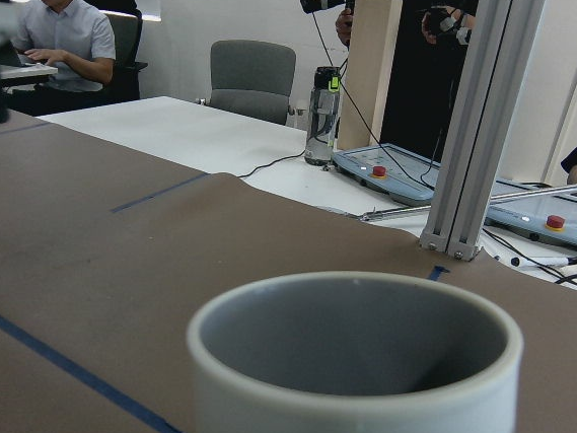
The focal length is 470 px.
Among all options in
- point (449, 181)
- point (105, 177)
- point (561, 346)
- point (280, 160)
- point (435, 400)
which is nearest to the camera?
point (435, 400)

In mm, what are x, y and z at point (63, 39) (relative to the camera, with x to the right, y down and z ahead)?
(-1068, -843, 2258)

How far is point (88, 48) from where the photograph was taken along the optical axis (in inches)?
90.37

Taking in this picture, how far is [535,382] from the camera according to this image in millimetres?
395

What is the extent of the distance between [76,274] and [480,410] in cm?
47.2

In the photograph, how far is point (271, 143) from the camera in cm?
129.1

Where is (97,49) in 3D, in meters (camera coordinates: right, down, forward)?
(-0.920, -0.809, 2.296)

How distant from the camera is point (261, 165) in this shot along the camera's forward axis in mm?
1121

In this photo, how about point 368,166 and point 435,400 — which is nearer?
point 435,400

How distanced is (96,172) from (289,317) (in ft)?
2.209

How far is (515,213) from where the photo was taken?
902mm

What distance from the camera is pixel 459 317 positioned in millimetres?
135

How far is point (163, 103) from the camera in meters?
1.589

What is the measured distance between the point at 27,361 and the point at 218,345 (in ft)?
1.048

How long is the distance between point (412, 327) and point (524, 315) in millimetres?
401

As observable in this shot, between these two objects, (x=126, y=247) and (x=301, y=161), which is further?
(x=301, y=161)

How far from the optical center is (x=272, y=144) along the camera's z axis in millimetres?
1282

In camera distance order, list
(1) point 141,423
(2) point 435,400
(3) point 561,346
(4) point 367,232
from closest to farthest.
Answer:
(2) point 435,400
(1) point 141,423
(3) point 561,346
(4) point 367,232

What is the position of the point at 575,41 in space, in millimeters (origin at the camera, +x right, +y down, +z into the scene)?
(1241, -760, 1989)

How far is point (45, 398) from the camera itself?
0.347 m

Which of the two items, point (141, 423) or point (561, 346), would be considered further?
point (561, 346)

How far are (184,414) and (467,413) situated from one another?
0.291 metres

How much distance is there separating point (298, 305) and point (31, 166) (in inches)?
28.56
